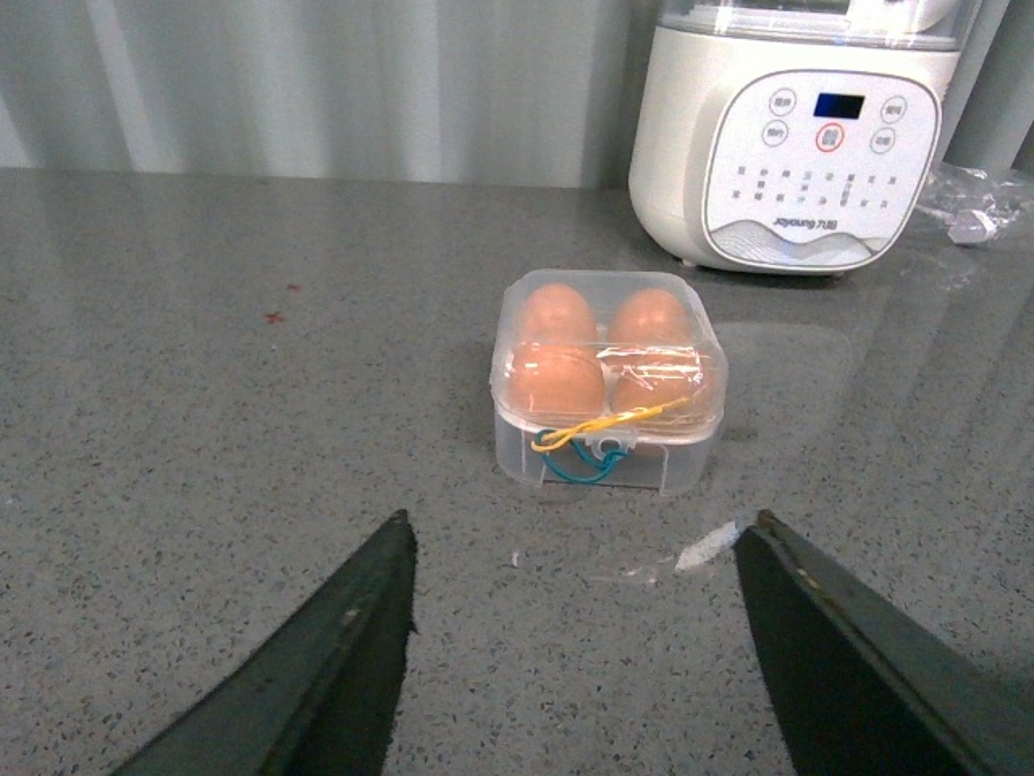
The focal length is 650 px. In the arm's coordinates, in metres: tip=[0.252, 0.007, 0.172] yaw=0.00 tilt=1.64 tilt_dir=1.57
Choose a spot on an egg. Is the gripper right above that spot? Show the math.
Egg: pixel (553, 377)
Spot straight below the gripper: below the image
Error right in the image ≈ 0.008 m
Error up in the image ≈ 0.156 m
Image right, in the arm's axes = (cos(yaw), sin(yaw)) = (cos(0.00), sin(0.00)) = (1.000, 0.000)
Image up, in the arm's axes = (-sin(yaw), cos(yaw)) = (0.000, 1.000)
Move = error right × image right + error up × image up = 0.008 × (1.000, 0.000) + 0.156 × (0.000, 1.000) = (0.008, 0.156) m
Goal = tip + move = (0.252, 0.007) + (0.008, 0.156) = (0.260, 0.163) m
Distance to move = √(0.008² + 0.156²) = 0.156 m
Lined up (within 0.02 m)? 0.156 ≥ 0.02, so no
